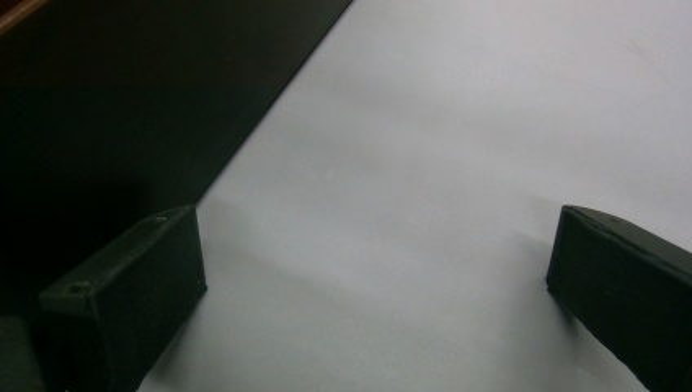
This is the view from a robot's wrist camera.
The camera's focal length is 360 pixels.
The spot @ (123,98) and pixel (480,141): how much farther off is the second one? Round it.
2 inches
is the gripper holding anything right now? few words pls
No, nothing held
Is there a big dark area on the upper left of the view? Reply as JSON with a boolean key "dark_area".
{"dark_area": true}
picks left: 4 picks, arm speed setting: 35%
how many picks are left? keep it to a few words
4 picks
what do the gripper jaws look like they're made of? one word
Plastic
